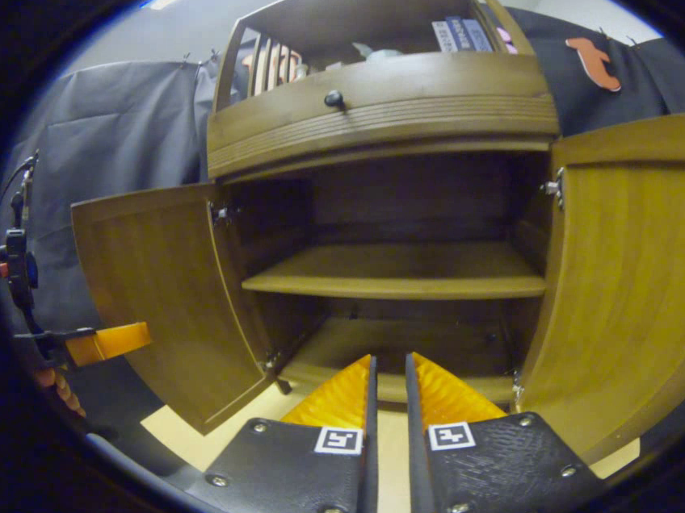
How far is the surface at (553, 232) from me, looking through this camera? Measure in m.
About 0.262 m
How far apart, point to point, are the bottom shelf located at (383, 345) and the surface at (450, 121)? Measure in m.
About 0.612 m
Does the gap between the lens and the shoe cabinet located at (383, 115) exceed 0.5 m?
No
